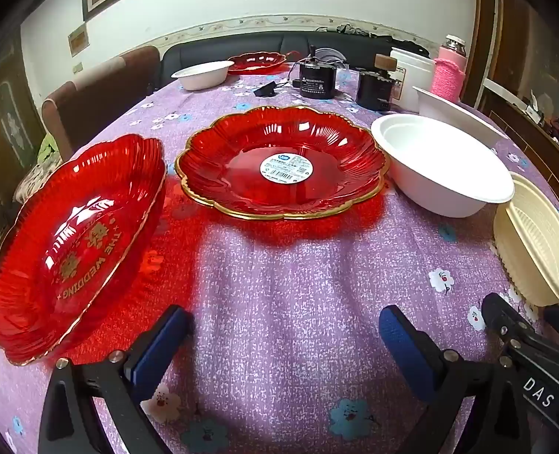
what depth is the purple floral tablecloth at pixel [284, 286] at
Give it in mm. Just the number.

116

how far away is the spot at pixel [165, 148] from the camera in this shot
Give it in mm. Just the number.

219

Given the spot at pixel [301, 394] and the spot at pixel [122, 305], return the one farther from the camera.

spot at pixel [122, 305]

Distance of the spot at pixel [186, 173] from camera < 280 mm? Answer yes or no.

yes

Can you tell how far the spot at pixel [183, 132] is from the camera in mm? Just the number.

241

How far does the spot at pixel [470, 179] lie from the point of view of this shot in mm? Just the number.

144

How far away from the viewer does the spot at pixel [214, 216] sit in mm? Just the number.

149

